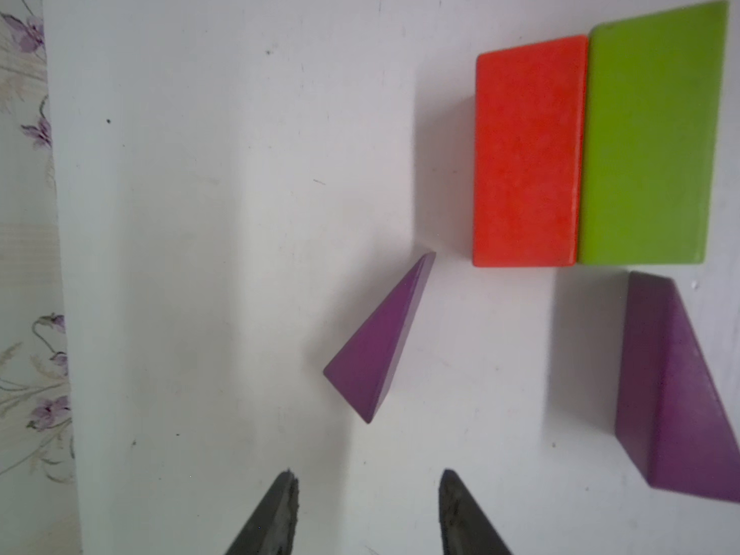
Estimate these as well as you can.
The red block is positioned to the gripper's right.
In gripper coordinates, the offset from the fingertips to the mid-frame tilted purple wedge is 0 centimeters to the right, 2 centimeters up and 4 centimeters forward.
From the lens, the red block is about 10 centimeters away.
